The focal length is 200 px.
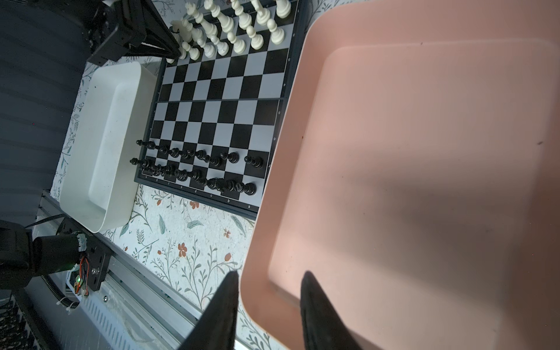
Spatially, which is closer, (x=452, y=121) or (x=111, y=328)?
(x=452, y=121)

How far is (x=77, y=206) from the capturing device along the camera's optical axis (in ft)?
1.291

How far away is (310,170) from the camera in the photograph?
203 millimetres

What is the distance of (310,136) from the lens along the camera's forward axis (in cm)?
20.9

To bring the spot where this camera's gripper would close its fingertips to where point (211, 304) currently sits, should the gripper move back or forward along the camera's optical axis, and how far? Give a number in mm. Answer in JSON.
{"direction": "back", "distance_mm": 22}

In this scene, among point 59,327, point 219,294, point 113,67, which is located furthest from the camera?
point 59,327

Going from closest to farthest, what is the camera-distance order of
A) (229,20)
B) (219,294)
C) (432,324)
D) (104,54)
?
1. (219,294)
2. (432,324)
3. (104,54)
4. (229,20)

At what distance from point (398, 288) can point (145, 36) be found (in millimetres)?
329

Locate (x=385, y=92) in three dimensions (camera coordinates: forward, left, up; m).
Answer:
(0.182, -0.107, 0.067)

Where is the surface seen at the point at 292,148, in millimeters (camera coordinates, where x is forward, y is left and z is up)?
(201, -23, 21)

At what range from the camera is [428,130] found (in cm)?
16.3

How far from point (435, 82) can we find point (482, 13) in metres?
0.045

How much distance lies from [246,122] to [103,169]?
36.0cm

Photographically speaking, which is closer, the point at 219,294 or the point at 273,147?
the point at 219,294

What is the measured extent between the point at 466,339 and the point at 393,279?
1.98 inches

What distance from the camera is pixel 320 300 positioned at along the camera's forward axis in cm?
7.3

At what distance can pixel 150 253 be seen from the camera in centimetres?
30.3

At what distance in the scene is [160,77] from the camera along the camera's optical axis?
1.053 feet

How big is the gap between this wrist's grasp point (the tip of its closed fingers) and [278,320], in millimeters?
110

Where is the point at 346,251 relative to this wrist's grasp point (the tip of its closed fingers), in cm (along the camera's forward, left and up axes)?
(8.3, -7.0, -1.8)

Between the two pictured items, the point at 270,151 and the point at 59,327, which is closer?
the point at 270,151

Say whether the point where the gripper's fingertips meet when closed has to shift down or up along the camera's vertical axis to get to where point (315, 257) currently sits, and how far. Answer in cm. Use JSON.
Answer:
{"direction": "down", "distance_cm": 2.9}

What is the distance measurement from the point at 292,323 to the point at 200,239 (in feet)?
0.488

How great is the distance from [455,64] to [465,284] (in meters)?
0.159

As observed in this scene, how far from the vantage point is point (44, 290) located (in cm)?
44.2

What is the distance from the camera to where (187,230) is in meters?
0.275

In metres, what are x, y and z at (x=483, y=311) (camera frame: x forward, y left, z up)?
(0.134, -0.146, -0.090)
